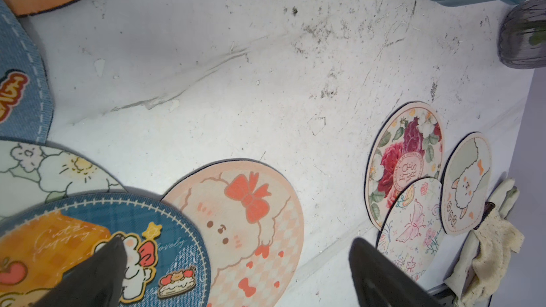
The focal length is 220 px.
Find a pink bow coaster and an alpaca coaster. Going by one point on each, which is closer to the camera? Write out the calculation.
Pink bow coaster: at (237, 230), depth ~ 21.7 cm
Alpaca coaster: at (465, 183), depth ~ 39.8 cm
Depths: 21.7 < 39.8
Closer to the camera: pink bow coaster
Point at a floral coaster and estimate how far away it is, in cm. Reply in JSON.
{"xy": [14, 176], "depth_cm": 14.1}
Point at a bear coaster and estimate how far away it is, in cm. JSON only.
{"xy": [48, 238], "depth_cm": 15.2}
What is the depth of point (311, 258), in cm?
26.4
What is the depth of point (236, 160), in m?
0.207
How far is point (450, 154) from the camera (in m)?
0.367
